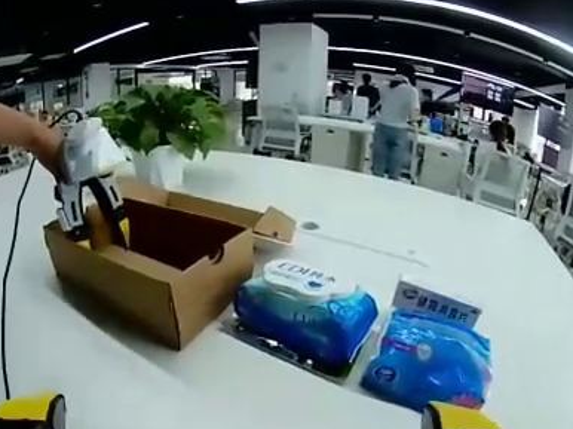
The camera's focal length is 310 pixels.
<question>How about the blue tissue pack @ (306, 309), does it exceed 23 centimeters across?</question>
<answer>no</answer>
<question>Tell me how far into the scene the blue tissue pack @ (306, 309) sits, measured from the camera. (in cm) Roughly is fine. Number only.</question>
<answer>31</answer>
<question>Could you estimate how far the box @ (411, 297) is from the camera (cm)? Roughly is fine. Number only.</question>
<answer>34</answer>
